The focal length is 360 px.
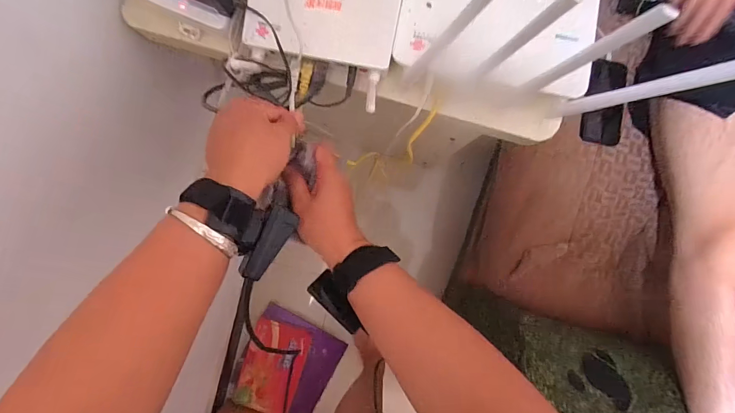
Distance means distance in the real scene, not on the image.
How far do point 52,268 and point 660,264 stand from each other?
0.993 metres

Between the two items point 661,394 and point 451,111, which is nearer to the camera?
point 451,111

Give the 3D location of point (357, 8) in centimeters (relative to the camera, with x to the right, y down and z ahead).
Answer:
(-0.9, -19.7, 35.9)

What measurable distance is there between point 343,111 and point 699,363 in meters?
0.668

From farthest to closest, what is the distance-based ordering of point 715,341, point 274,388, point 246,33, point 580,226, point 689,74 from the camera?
1. point 274,388
2. point 580,226
3. point 715,341
4. point 246,33
5. point 689,74

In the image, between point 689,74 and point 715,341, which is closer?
point 689,74

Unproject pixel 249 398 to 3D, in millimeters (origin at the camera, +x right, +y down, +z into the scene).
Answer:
(-348, 566, 1065)

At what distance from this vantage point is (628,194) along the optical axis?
724mm

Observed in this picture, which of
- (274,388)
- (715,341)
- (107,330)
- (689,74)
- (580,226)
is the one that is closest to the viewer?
(107,330)

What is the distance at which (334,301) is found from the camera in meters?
0.366

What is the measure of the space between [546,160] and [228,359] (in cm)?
100.1

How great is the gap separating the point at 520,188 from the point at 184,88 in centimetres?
61.2

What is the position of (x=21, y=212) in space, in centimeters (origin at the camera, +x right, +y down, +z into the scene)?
(-36.5, 0.7, 38.1)

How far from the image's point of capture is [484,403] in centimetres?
26.5

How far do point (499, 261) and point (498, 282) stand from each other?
0.043 meters

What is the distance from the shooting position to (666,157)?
67.7 cm

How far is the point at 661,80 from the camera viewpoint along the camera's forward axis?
27.9cm

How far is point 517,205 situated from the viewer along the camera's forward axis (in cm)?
70.5

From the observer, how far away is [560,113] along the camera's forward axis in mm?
370

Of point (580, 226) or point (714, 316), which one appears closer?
point (714, 316)

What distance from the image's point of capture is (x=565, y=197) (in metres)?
0.708

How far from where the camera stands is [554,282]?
27.03 inches

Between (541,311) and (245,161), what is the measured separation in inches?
24.27
